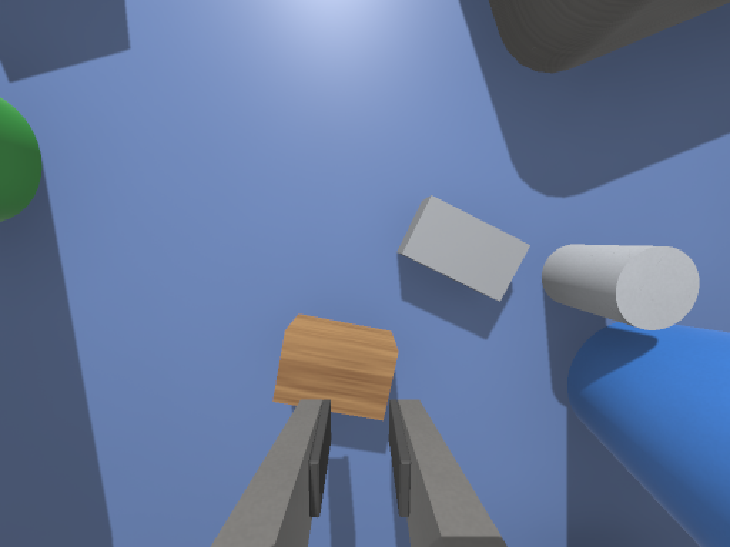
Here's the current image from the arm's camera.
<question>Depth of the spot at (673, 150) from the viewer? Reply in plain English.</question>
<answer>Looks like 11.2 centimetres.</answer>
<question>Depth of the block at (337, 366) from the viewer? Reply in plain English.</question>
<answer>Looks like 9.7 centimetres.</answer>
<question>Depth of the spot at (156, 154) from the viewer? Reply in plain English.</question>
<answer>Looks like 10.8 centimetres.</answer>
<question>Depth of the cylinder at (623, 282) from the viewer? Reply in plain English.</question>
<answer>Looks like 8.3 centimetres.</answer>
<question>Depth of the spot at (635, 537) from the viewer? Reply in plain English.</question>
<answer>Looks like 13.3 centimetres.</answer>
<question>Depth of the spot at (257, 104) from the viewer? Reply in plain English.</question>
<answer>Looks like 10.6 centimetres.</answer>
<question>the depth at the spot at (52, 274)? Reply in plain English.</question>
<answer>11.2 centimetres from the camera.</answer>
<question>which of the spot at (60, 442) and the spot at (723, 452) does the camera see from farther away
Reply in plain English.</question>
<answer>The more distant is the spot at (60, 442).</answer>
